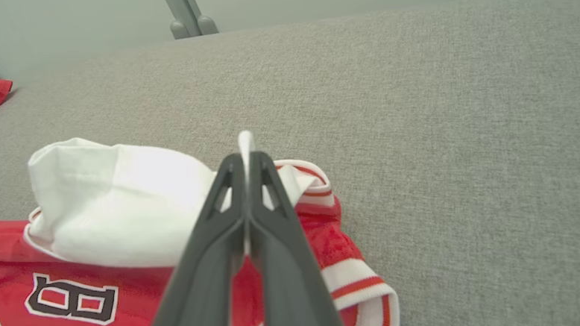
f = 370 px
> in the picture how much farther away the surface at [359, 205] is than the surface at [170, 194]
8.7 cm
